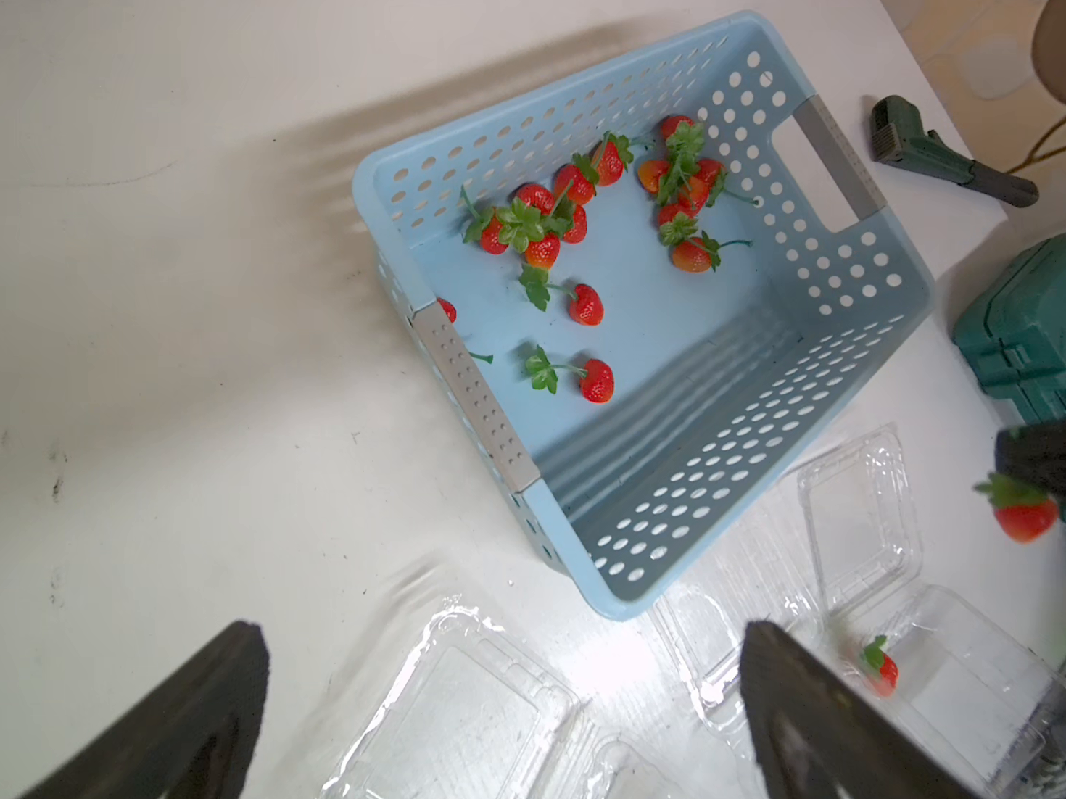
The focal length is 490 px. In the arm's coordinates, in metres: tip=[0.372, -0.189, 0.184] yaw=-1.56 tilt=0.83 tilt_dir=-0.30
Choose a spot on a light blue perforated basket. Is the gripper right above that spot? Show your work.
Light blue perforated basket: pixel (740, 352)
Spot straight below the gripper: (400, 578)
Gap right in the picture ≈ 0.229 m
Gap up in the picture ≈ 0.135 m
Picture right, in the arm's axes = (cos(yaw), sin(yaw)) = (cos(-1.56), sin(-1.56)) = (0.011, -1.000)
Picture up, in the arm's axes = (-sin(yaw), cos(yaw)) = (1.000, 0.011)
Move = gap right × picture right + gap up × picture up = 0.229 × (0.011, -1.000) + 0.135 × (1.000, 0.011) = (0.138, -0.228) m
Target = tip + move = (0.372, -0.189) + (0.138, -0.228) = (0.510, -0.417) m
Distance to move = √(0.138² + (-0.228)²) = 0.267 m
Lined up (within 0.02 m)? 0.267 ≥ 0.02, so no
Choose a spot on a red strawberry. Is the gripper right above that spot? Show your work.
Red strawberry: pixel (586, 307)
Spot straight below the gripper: (400, 578)
Gap right in the picture ≈ 0.102 m
Gap up in the picture ≈ 0.145 m
Picture right, in the arm's axes = (cos(yaw), sin(yaw)) = (cos(-1.56), sin(-1.56)) = (0.011, -1.000)
Picture up, in the arm's axes = (-sin(yaw), cos(yaw)) = (1.000, 0.011)
Move = gap right × picture right + gap up × picture up = 0.102 × (0.011, -1.000) + 0.145 × (1.000, 0.011) = (0.146, -0.100) m
Target = tip + move = (0.372, -0.189) + (0.146, -0.100) = (0.518, -0.289) m
Distance to move = √(0.146² + (-0.100)²) = 0.177 m
Lined up (within 0.02 m)? 0.177 ≥ 0.02, so no
